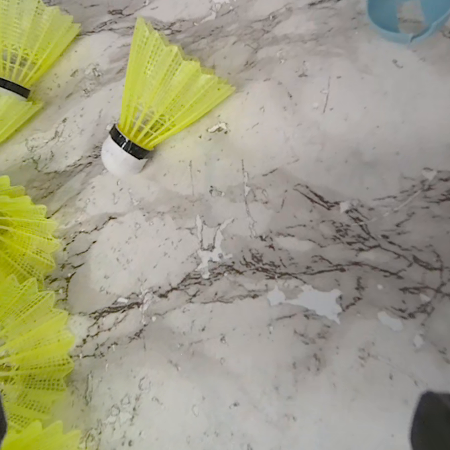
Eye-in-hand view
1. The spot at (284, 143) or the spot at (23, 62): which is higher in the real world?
the spot at (23, 62)
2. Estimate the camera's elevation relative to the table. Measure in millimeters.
around 209 millimetres
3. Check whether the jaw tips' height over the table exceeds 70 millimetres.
yes
